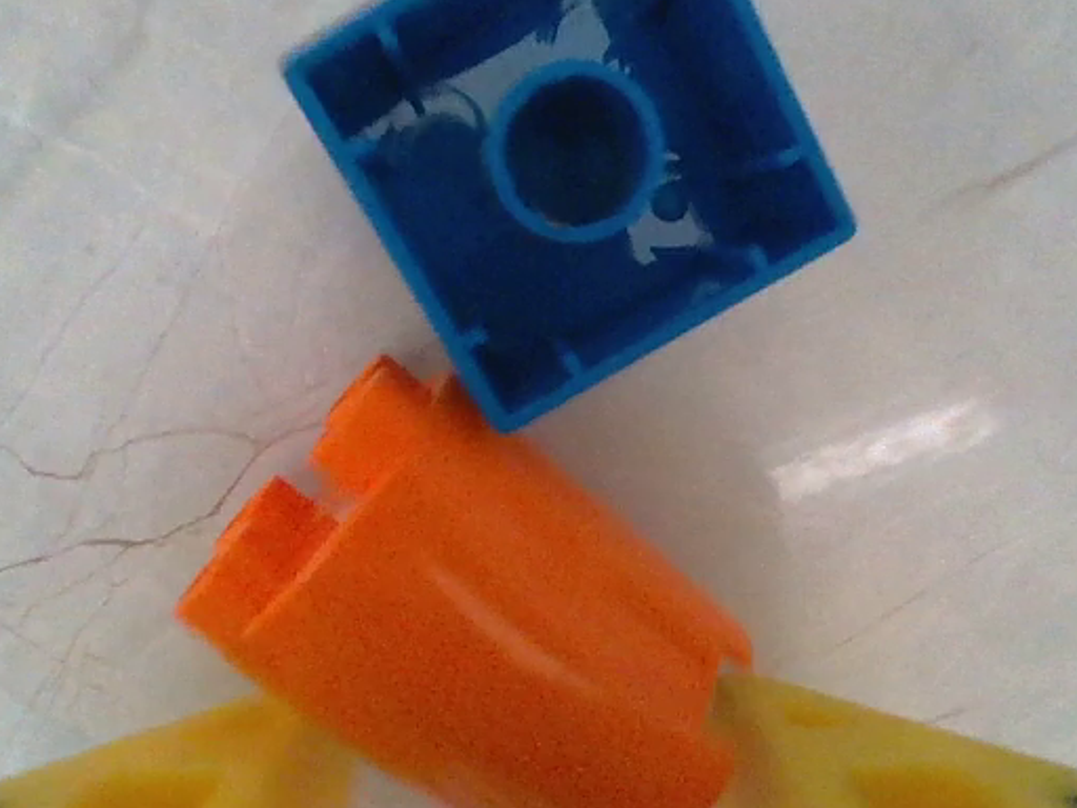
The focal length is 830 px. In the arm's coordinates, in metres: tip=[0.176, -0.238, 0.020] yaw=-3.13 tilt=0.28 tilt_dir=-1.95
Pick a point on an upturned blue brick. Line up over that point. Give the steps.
Upturned blue brick: pixel (564, 152)
Where the gripper would land: (527, 719)
Offset right in the picture ≈ 0.003 m
Offset up in the picture ≈ 0.061 m
Picture right, in the arm's axes = (cos(yaw), sin(yaw)) = (cos(-3.13), sin(-3.13)) = (-1.000, -0.012)
Picture up, in the arm's axes = (-sin(yaw), cos(yaw)) = (0.012, -1.000)
Move = offset right · picture right + offset up · picture up = 0.003 · (-1.000, -0.012) + 0.061 · (0.012, -1.000) = (-0.002, -0.061) m
Target = tip + move = (0.176, -0.238) + (-0.002, -0.061) = (0.174, -0.299) m
Length of the move = √((-0.002)² + (-0.061)²) = 0.061 m
Lined up to begin with (within 0.02 m)? 0.061 ≥ 0.02, so no
